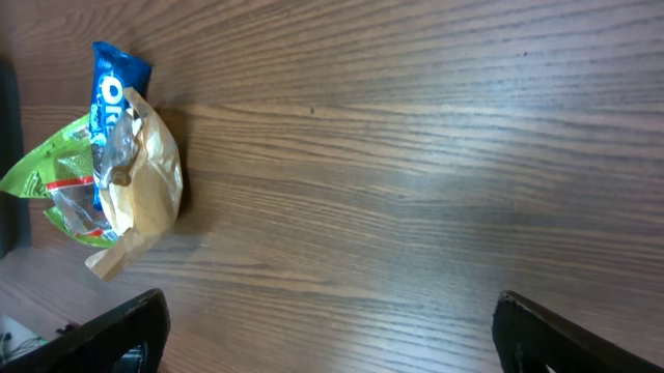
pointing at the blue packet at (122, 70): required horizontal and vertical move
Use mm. 235 mm to the left, 32 mm up
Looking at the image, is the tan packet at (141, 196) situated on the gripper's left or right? left
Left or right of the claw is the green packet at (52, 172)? left
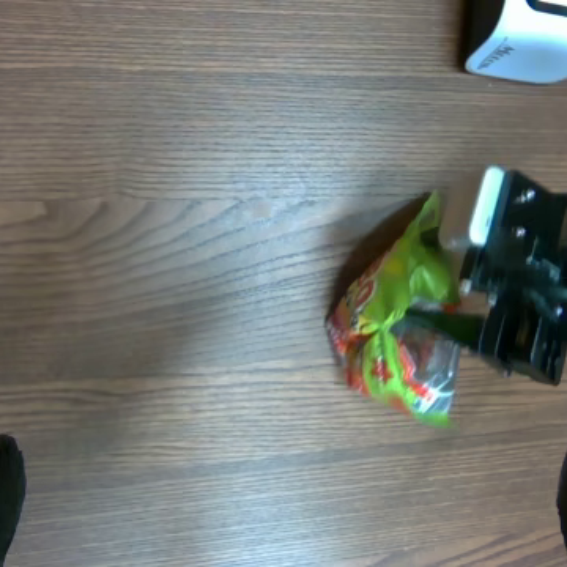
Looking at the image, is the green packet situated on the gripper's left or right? right
